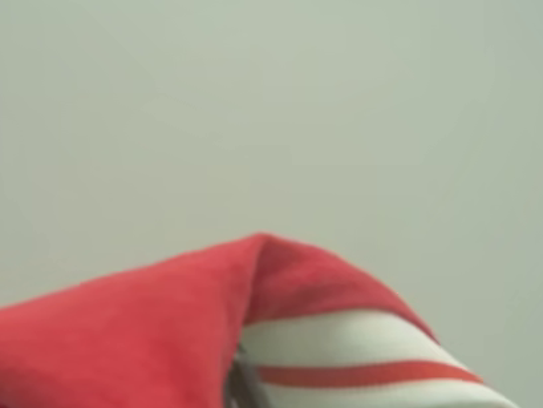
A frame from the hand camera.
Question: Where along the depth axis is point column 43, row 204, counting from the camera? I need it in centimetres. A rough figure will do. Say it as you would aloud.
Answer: sixty-two centimetres

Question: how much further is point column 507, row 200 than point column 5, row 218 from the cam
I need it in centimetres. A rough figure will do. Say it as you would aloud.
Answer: thirty centimetres

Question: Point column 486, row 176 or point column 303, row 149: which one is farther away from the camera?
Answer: point column 486, row 176

